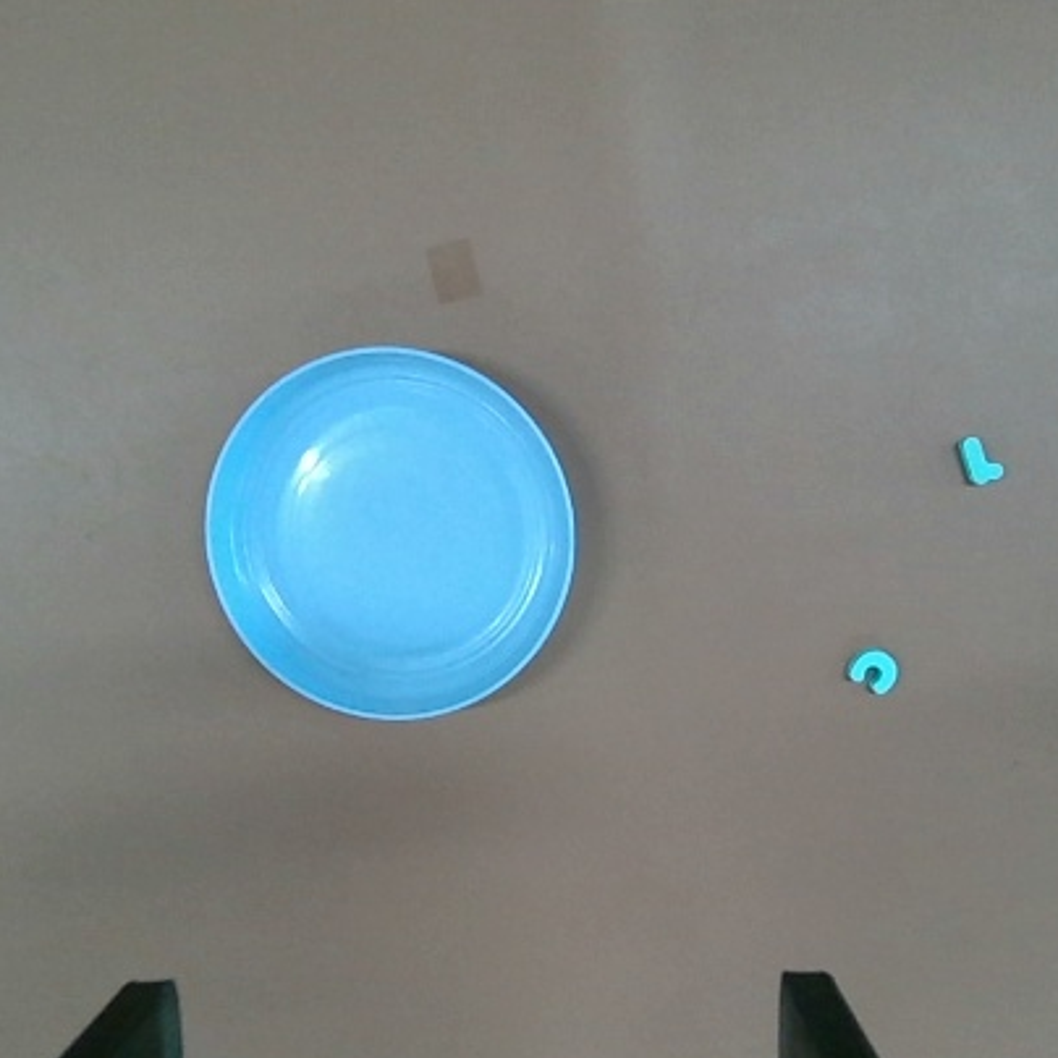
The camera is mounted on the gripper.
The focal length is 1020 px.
How wide is the blue plate near 388,532 from the gripper's point of view?
1. 0.41 metres 2. 0.20 metres 3. 0.83 metres
2. 0.20 metres
How far away does the blue plate near 388,532 sit from the point where this was shot?
1. 0.99 metres 2. 0.31 metres 3. 0.56 metres 4. 1.76 metres
3. 0.56 metres
